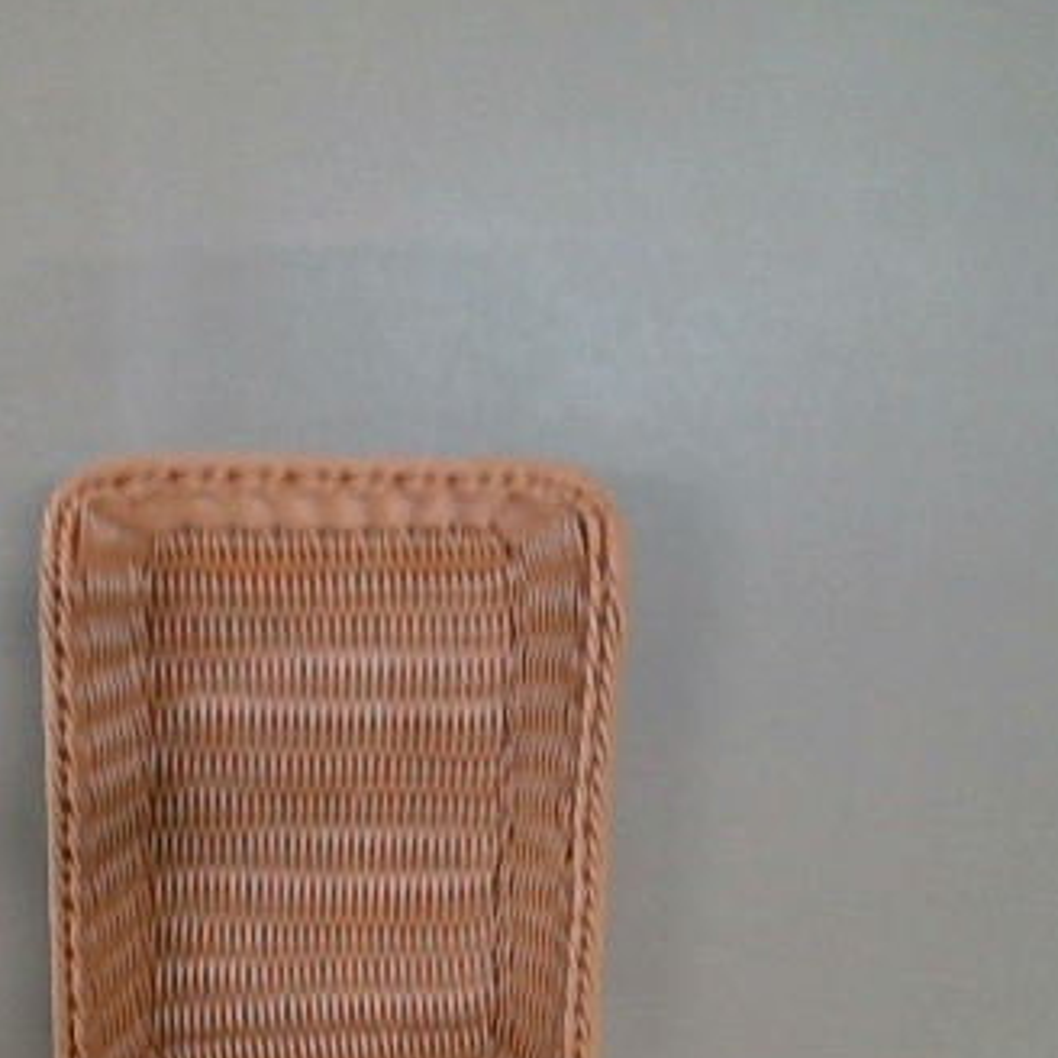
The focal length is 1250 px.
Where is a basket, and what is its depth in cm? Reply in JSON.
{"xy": [333, 669], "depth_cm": 58.7}
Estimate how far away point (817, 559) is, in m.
0.58
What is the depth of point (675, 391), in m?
0.57
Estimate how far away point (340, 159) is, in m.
0.55
